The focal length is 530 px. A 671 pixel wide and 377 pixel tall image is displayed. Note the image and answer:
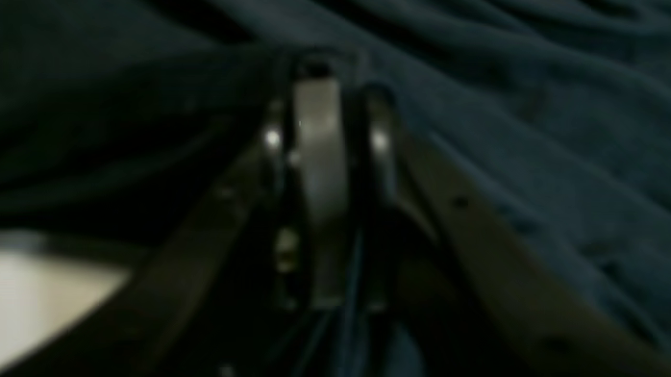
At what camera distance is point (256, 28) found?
0.194m

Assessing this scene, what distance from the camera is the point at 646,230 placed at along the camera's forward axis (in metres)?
0.198

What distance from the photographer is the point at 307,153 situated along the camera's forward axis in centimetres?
10.0

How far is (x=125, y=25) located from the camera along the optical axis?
0.198 meters

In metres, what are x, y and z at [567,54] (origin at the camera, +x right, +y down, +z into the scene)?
(0.089, -0.052, 0.198)

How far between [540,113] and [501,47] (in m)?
0.030

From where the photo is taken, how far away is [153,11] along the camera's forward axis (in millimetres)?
201

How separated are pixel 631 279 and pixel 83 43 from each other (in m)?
0.221

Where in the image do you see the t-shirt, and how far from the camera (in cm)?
[594,101], 20.2 cm

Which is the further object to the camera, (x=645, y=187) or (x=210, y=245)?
(x=645, y=187)

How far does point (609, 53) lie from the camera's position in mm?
217

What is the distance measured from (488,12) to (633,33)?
62 millimetres

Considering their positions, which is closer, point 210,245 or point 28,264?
point 210,245

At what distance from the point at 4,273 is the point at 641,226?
0.783 ft

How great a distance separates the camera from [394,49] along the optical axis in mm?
204

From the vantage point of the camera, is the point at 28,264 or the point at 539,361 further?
the point at 28,264

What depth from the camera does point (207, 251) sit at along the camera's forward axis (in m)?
0.072

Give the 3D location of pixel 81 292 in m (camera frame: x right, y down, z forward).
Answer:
(-0.093, 0.038, 0.197)
